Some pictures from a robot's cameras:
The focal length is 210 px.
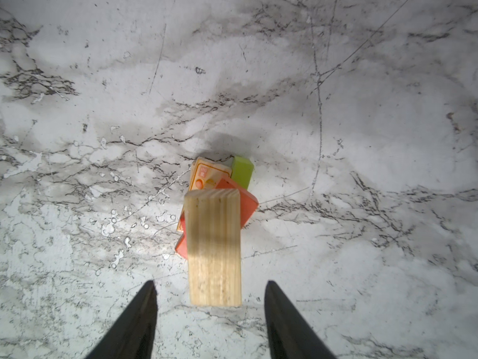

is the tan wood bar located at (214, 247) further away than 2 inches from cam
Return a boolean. True
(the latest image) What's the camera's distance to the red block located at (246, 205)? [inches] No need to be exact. 5
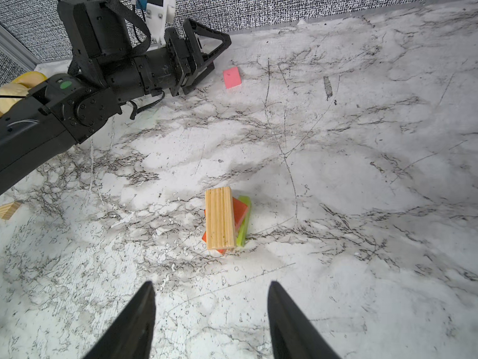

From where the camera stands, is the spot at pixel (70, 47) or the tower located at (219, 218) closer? tower located at (219, 218)
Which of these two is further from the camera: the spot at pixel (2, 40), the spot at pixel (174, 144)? spot at pixel (2, 40)
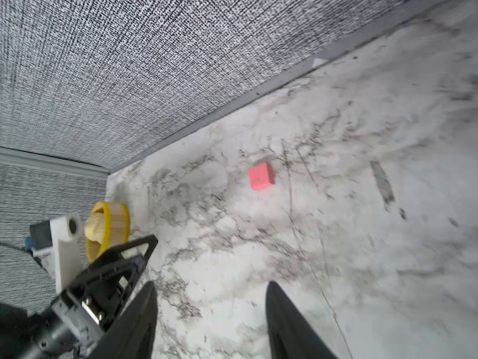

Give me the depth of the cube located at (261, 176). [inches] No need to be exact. 12
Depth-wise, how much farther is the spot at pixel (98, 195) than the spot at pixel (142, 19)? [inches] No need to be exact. 21
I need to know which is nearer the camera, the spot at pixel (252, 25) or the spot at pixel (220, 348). spot at pixel (252, 25)
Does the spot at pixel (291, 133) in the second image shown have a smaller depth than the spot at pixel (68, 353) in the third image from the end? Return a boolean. False
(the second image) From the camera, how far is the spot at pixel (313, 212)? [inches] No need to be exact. 12
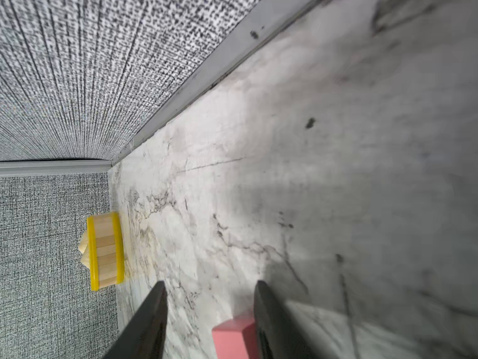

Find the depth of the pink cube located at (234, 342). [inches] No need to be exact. 4
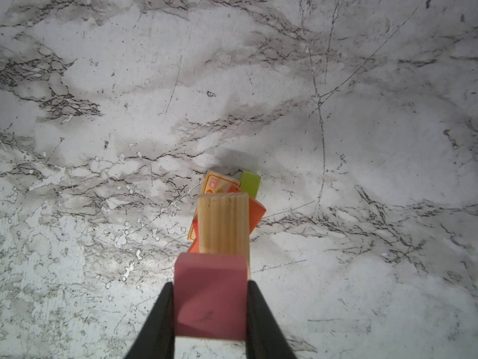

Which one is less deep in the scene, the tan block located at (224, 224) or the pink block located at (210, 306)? pink block
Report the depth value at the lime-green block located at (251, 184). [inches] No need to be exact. 7
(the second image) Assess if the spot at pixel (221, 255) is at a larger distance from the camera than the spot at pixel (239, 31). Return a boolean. False
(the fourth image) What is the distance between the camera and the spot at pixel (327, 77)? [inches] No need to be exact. 3
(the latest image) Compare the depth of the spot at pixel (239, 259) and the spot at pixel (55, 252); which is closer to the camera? spot at pixel (239, 259)
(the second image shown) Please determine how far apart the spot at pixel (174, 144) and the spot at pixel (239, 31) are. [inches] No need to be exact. 12
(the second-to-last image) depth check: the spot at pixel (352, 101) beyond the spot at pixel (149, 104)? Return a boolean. False
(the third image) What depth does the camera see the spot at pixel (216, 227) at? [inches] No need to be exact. 14
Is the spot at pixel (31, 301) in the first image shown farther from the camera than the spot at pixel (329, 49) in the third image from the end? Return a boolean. False
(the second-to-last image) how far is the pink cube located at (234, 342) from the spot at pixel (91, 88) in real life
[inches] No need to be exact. 9
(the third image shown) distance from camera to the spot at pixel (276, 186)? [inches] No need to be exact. 12
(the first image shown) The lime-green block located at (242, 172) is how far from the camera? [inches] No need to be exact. 6
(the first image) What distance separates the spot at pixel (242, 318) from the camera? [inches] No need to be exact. 9
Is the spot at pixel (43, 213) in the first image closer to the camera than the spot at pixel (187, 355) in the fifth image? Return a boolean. True
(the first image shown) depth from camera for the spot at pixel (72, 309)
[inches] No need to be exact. 8
